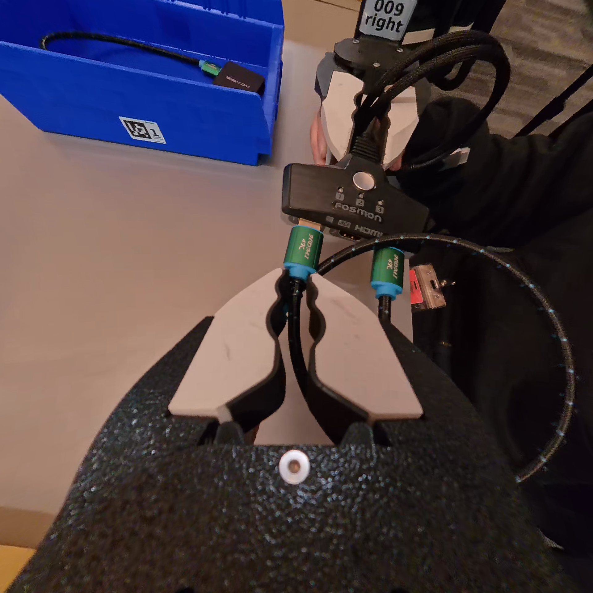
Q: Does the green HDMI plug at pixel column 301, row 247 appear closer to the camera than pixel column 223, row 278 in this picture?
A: Yes
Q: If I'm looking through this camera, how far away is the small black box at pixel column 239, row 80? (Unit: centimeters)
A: 35.2 cm
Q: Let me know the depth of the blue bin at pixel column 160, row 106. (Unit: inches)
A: 10.1 in
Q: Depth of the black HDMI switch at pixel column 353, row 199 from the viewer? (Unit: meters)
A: 0.153 m
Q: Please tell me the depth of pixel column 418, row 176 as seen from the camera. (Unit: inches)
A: 12.9 in
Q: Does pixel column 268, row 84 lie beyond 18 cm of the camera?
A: Yes
